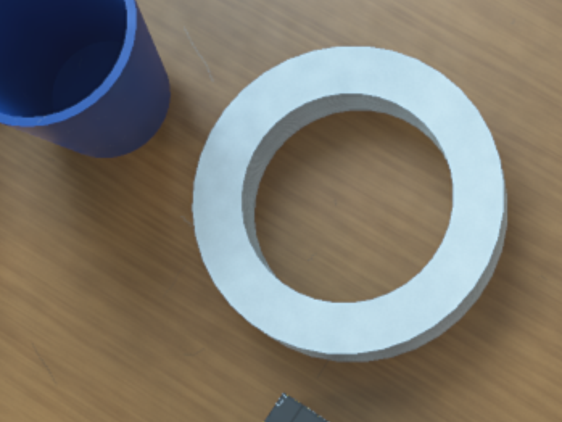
What's the camera depth reading for the point at (387, 332)?
A. 0.625 meters
B. 0.350 meters

A. 0.625 meters

Looking at this photo, what's the depth of the cup at (53, 45)?
A. 1.300 meters
B. 2.503 meters
C. 0.676 meters

C. 0.676 meters

Range to the point at (147, 111)?
A. 1.126 meters
B. 0.376 meters
C. 0.651 meters

C. 0.651 meters

What is the distance between the camera and the point at (284, 36)?
A. 1.478 meters
B. 0.679 meters

B. 0.679 meters

distance camera the point at (210, 134)
A. 0.652 meters
B. 0.353 meters
C. 1.202 meters

A. 0.652 meters

Looking at this photo, what's the depth of the point at (292, 314)?
A. 0.291 meters
B. 2.985 meters
C. 0.633 meters
D. 1.374 meters

C. 0.633 meters

